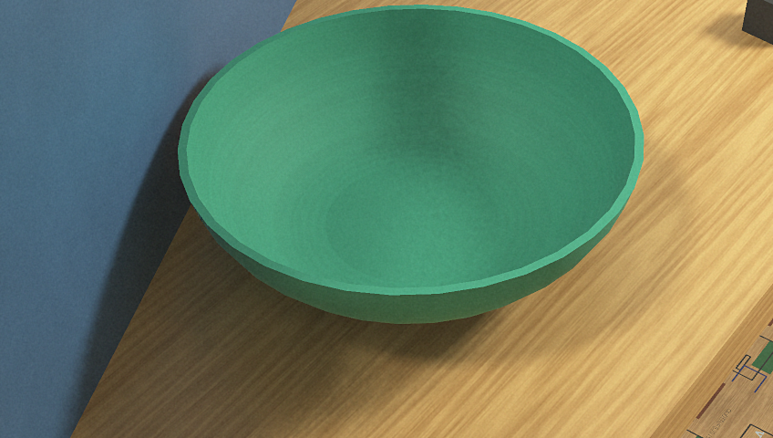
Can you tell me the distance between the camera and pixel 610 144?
0.44 meters

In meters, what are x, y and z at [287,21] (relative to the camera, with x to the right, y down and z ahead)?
(-0.045, -0.089, 0.564)

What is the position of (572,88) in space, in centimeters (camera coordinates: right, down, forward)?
(6.9, -4.8, 46.3)

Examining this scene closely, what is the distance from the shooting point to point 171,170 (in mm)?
449

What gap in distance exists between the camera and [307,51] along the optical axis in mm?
481

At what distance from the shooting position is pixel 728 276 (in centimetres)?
43.4

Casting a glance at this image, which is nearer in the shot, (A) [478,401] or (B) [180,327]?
(A) [478,401]

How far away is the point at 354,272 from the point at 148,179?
0.08 meters

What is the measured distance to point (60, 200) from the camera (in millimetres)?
364

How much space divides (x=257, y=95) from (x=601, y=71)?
128 millimetres

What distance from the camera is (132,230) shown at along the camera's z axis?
42.0 cm

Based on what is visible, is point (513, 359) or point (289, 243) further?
point (289, 243)

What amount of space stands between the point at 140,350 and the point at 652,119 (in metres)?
0.22

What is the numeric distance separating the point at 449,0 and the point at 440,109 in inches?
4.00

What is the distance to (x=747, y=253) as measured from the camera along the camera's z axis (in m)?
0.44

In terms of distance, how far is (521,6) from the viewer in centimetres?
56.7

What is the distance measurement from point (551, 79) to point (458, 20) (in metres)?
0.04

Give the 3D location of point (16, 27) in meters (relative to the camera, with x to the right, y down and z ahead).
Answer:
(-0.097, -0.050, 0.327)

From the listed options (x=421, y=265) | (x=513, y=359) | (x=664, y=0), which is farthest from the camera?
(x=664, y=0)

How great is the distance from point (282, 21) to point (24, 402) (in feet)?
0.83

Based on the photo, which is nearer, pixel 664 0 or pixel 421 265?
pixel 421 265

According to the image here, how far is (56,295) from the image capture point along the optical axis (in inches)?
14.56

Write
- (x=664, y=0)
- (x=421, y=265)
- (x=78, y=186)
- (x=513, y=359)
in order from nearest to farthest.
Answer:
(x=78, y=186) < (x=513, y=359) < (x=421, y=265) < (x=664, y=0)
